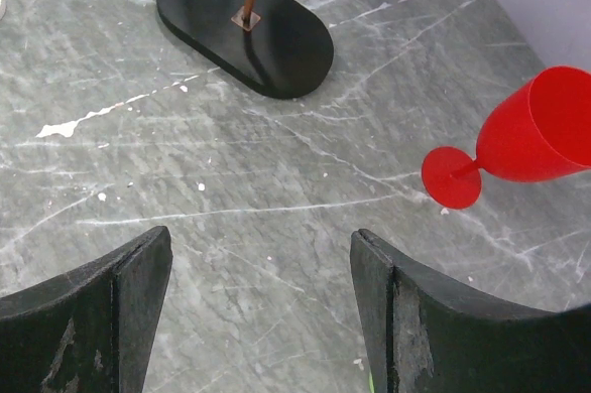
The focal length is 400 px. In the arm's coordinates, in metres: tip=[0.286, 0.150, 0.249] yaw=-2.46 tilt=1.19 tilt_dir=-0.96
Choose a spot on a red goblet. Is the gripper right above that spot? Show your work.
Red goblet: at (534, 139)
Spot straight below the gripper: (229, 279)
Gap right in the image: about 0.211 m
Gap up in the image: about 0.093 m
Image right, in the arm's axes = (cos(yaw), sin(yaw)) = (cos(-2.46), sin(-2.46)) = (-0.777, -0.630)
Image up, in the arm's axes = (-sin(yaw), cos(yaw)) = (0.630, -0.777)
Move = gap right * image right + gap up * image up = 0.211 * (-0.777, -0.630) + 0.093 * (0.630, -0.777) = (-0.105, -0.205) m
Target = tip + move = (0.286, 0.150) + (-0.105, -0.205) = (0.181, -0.055) m
Length of the move = sqrt((-0.105)^2 + (-0.205)^2) = 0.230 m
Lined up (within 0.02 m)? 0.230 >= 0.02, so no
